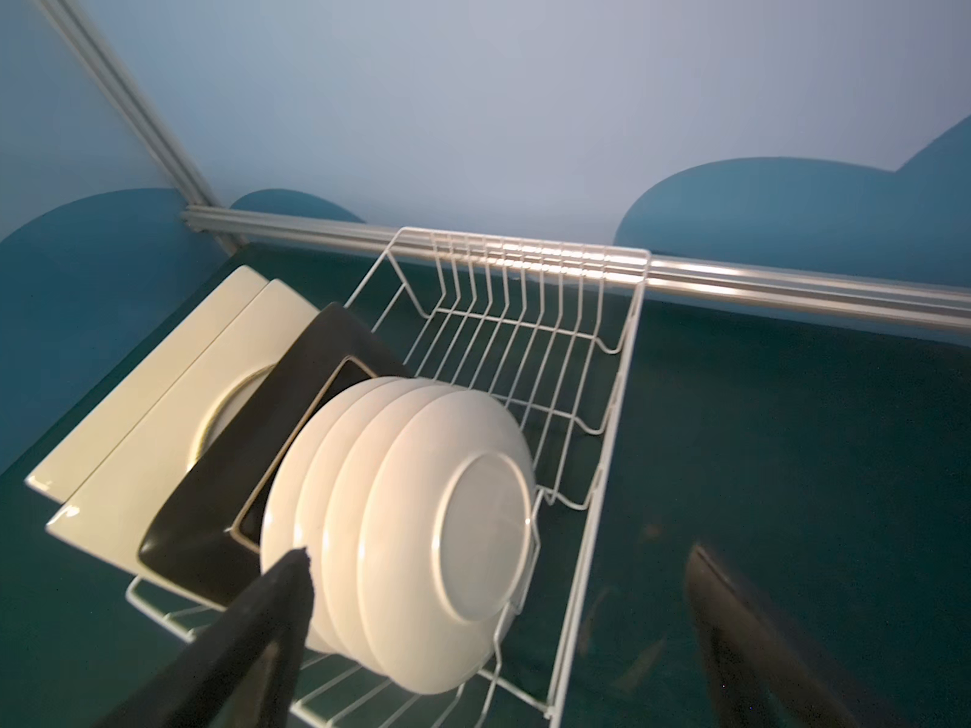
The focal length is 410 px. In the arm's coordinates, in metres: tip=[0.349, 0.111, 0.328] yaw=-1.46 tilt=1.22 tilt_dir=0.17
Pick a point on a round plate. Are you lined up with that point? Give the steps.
Round plate: at (445, 537)
Where the gripper would land if lowered vertically: (551, 686)
Gap right in the picture ≈ -0.057 m
Gap up in the picture ≈ 0.066 m
Picture right, in the arm's axes = (cos(yaw), sin(yaw)) = (cos(-1.46), sin(-1.46)) = (0.111, -0.994)
Picture up, in the arm's axes = (-sin(yaw), cos(yaw)) = (0.994, 0.111)
Move = gap right × picture right + gap up × picture up = -0.057 × (0.111, -0.994) + 0.066 × (0.994, 0.111) = (0.059, 0.064) m
Goal = tip + move = (0.349, 0.111) + (0.059, 0.064) = (0.408, 0.175) m
Distance to move = √(0.059² + 0.064²) = 0.087 m
Lined up (within 0.02 m)? 0.087 ≥ 0.02, so no
